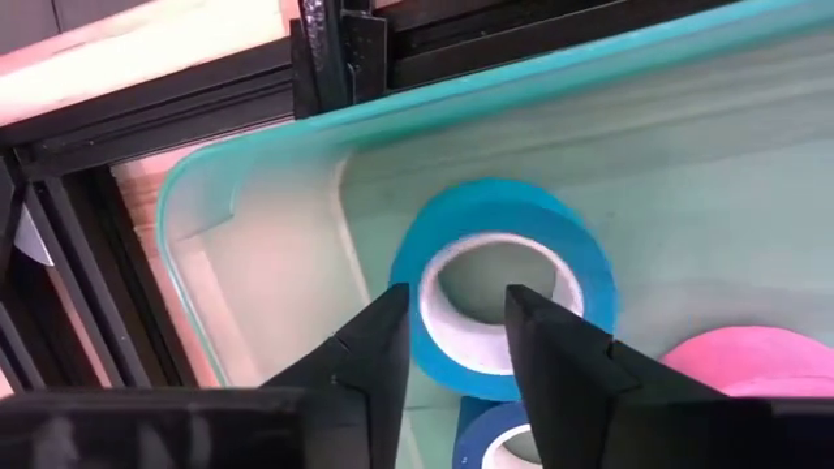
Q: Scanning the image like a line of English text, which would you come to first, the light-blue tape roll located at <572, 261> or the pink roll located at <743, 371>?
A: the light-blue tape roll
Q: To guard the dark-blue roll located at <489, 442> against a sideways collision with the pink roll located at <743, 371>, on which side of the dark-blue roll located at <489, 442> should a bumper go, right or left?
A: right
Q: Rotating the picture 90 degrees counterclockwise, which would sit farther left, the light-blue tape roll located at <572, 261> or the dark-blue roll located at <489, 442>?
A: the light-blue tape roll
